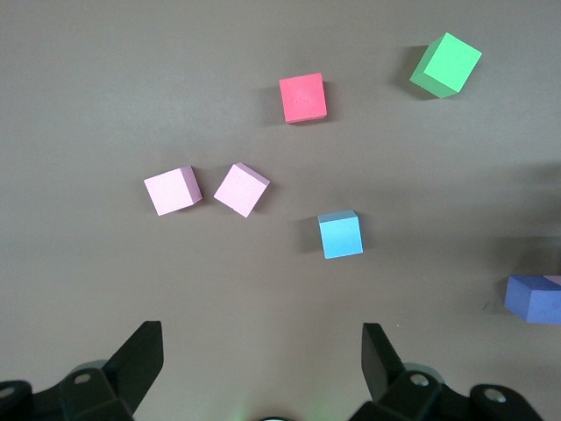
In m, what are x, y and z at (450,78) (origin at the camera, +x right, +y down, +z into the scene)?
(0.238, -0.194, 0.481)

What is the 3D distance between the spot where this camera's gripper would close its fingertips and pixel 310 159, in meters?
0.44

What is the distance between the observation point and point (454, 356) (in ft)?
2.09

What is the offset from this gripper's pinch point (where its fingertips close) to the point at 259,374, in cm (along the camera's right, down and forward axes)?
(-3.5, 24.7, 49.2)

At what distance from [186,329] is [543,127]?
2.340ft

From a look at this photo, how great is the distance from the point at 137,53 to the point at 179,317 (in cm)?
46.3

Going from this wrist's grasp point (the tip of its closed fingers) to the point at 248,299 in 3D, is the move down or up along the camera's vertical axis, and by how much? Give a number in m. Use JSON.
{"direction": "down", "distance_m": 0.094}

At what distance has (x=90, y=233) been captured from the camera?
0.61 m

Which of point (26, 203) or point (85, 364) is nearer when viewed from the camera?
point (26, 203)

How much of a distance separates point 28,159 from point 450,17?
2.403ft

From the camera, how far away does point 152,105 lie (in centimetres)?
56.0

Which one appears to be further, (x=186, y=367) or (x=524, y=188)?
(x=186, y=367)

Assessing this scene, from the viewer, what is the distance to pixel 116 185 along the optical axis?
588mm

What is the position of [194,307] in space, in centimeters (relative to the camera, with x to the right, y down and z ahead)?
(-16.6, 17.3, 63.1)

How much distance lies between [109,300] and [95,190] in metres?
0.21

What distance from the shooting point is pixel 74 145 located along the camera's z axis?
22.67 inches

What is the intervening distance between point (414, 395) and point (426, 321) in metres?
0.59

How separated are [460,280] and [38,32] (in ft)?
2.70

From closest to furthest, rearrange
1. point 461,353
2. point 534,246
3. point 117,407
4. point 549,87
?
point 117,407
point 549,87
point 534,246
point 461,353

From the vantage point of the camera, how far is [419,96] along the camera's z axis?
1.789 ft

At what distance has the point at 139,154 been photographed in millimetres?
577

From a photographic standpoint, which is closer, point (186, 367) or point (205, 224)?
point (205, 224)

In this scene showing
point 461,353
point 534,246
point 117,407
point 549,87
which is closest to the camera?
point 117,407

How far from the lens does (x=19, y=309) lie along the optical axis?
64.1 centimetres

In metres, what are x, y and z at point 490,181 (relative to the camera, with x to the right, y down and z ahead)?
(0.350, -0.056, 0.570)

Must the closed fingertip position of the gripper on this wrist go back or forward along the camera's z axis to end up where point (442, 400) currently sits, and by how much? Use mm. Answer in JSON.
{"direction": "back", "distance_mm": 65}

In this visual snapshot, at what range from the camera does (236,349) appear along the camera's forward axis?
64.7cm
